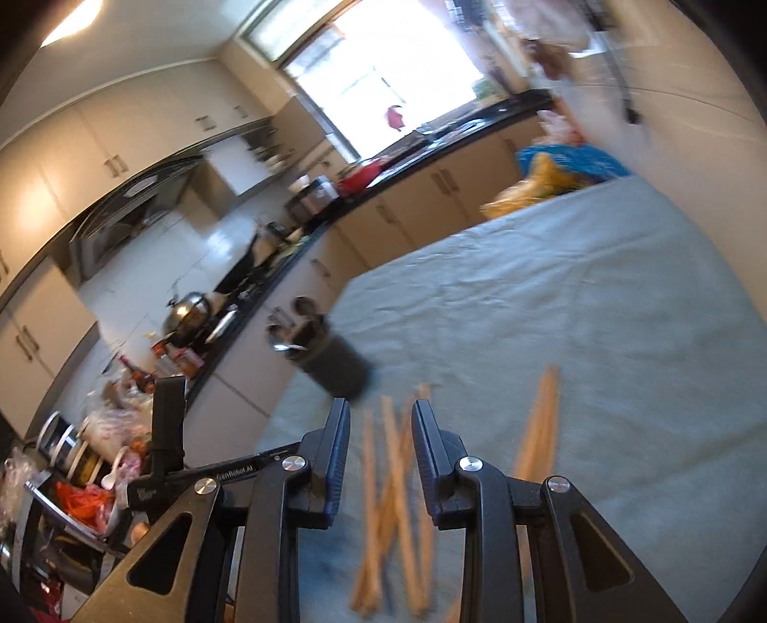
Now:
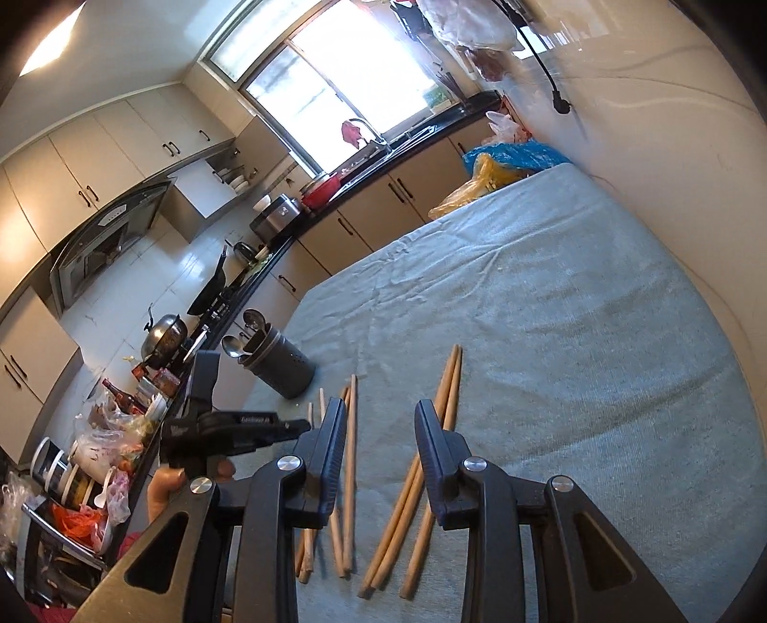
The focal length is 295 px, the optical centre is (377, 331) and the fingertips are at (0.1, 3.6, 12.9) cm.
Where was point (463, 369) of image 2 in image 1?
[560, 390]
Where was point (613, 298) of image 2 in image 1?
[702, 329]
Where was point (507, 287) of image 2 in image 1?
[598, 303]
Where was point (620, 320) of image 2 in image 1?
[709, 354]
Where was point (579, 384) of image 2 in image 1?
[678, 417]
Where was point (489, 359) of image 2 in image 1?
[588, 382]
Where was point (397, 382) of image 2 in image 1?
[481, 396]
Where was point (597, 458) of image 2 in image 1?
[688, 493]
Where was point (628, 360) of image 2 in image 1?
[717, 396]
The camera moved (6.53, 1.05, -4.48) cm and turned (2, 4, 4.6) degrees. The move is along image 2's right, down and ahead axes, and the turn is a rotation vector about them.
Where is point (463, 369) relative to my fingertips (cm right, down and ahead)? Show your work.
In image 1: (560, 390)
Lens distortion: too large to triangulate
Estimated depth ≈ 27.2 cm
Right of the camera ≈ 8.2 cm
Down from the camera ≈ 3.7 cm
Offset = (right, down, depth) - fingertips = (8.2, 3.7, 27.2) - (0.1, 3.6, 12.9) = (8.1, 0.1, 14.3) cm
Between the fingers? no
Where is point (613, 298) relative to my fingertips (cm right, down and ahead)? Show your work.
In image 1: (702, 329)
Lens distortion: too large to triangulate
Estimated depth ≈ 19.8 cm
Right of the camera ≈ 21.0 cm
Down from the camera ≈ -2.9 cm
Offset = (right, down, depth) - fingertips = (21.0, -2.9, 19.8) - (0.1, 3.6, 12.9) = (20.9, -6.5, 6.9) cm
Between the fingers? no
